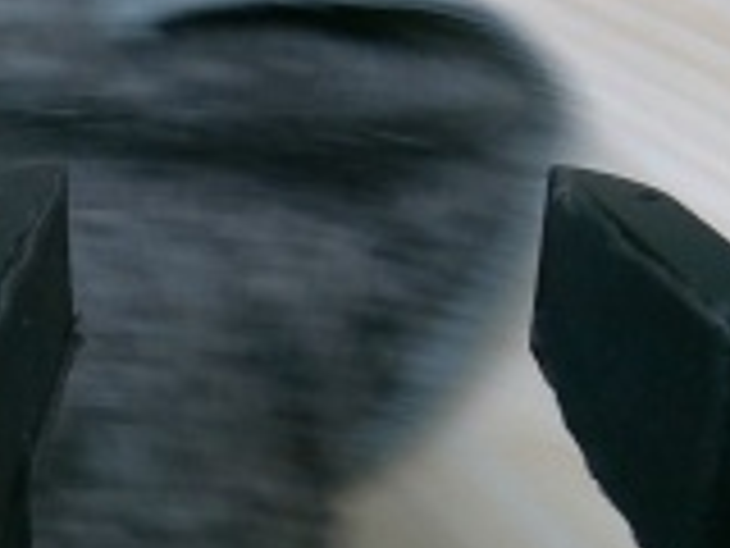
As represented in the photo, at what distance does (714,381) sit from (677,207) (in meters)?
0.02

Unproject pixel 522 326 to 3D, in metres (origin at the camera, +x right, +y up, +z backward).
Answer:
(0.028, -0.009, -0.193)

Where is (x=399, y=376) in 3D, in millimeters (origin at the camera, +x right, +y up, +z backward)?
(5, -18, -188)

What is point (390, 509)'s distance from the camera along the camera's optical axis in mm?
180

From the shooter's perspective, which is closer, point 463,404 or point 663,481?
point 663,481

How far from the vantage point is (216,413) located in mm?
174

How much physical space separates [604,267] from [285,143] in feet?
0.33

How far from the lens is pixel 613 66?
21.4cm

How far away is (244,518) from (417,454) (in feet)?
0.11

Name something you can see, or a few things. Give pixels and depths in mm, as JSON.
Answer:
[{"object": "cloth", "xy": [171, 57], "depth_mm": 178}]

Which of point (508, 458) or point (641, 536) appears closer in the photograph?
point (641, 536)

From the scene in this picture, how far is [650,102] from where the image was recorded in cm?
21.1

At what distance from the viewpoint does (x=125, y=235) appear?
17.8 cm

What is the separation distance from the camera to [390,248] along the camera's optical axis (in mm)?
191

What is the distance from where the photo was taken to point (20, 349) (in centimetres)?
8.1

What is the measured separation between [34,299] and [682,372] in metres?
0.05

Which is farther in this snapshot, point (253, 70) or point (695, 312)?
point (253, 70)

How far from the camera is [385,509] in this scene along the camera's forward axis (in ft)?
0.59
